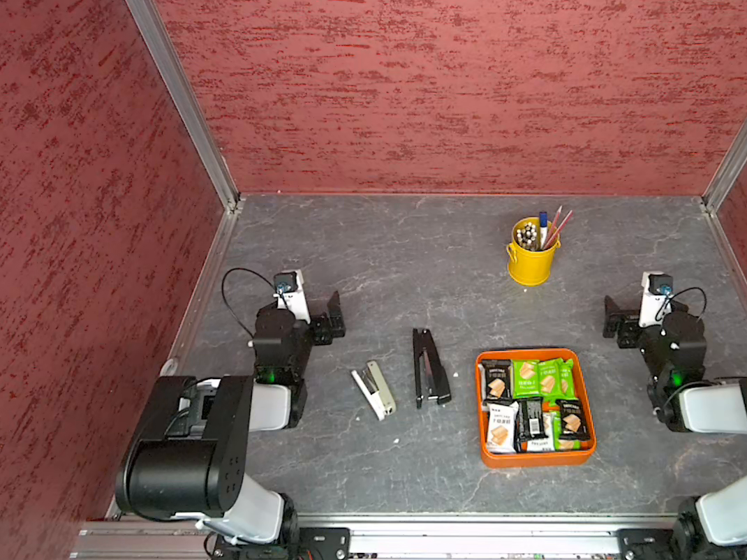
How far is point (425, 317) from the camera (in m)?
1.024
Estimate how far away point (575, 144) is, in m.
1.151
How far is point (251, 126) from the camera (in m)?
1.117
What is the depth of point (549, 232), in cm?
103.9
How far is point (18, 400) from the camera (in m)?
0.659
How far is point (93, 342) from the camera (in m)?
0.801
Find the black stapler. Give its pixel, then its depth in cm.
(432, 380), 91.1 cm
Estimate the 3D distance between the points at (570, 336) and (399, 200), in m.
0.527
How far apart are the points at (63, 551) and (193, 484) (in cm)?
51.1
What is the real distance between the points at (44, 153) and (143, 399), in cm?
47.4
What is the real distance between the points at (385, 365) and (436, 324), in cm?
13.1
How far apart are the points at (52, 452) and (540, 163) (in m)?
1.032
